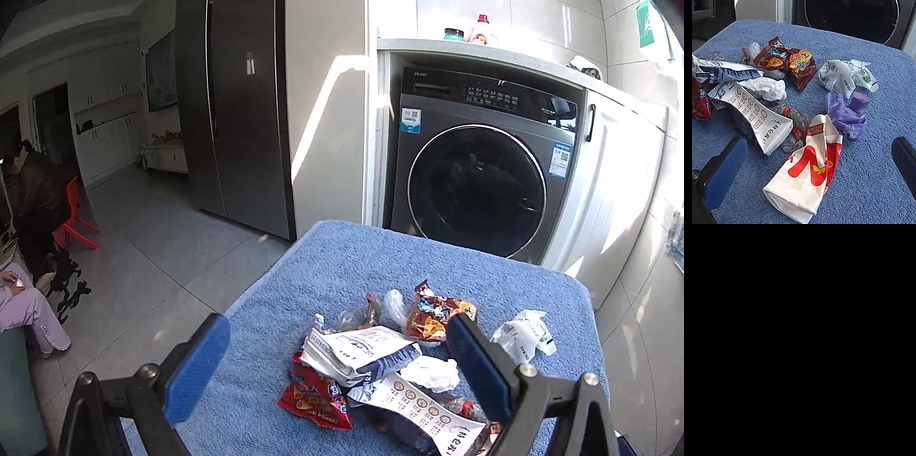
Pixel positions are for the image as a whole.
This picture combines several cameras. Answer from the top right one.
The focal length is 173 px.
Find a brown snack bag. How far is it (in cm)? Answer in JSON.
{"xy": [786, 62], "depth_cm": 30.2}
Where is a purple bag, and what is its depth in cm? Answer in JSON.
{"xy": [847, 112], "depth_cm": 21.9}
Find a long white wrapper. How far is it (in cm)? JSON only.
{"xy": [755, 115], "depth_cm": 21.8}
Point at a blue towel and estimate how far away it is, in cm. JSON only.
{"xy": [878, 188], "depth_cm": 18.9}
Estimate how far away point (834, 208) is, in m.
0.17
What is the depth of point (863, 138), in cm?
24.6
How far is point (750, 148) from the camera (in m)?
0.21
